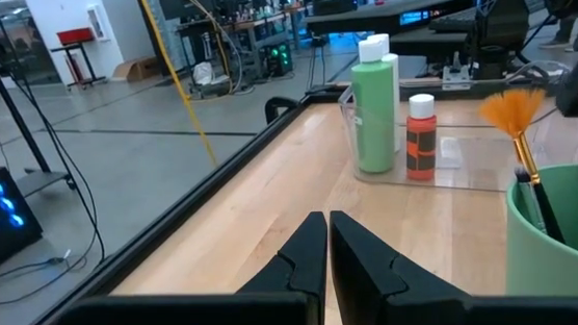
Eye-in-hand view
[request] Suppose a check flags an error unless the green cup at pixel (552, 269) sits right of the gripper from the camera's view. Would the check pass?
[reply] Yes
[request] Would the thin brush at pixel (508, 108) need a longer hook than the white bottle at pixel (390, 57) to pull it in to the camera?
[reply] No
[request] To close the sideways distance to the thin brush at pixel (508, 108), should the arm shift right or left as seen by the wrist camera?
[reply] Right
[request] Reading the photo left to right like a line of English text, do you come to the green cup at pixel (552, 269) before or after the photo's centre?
[reply] After
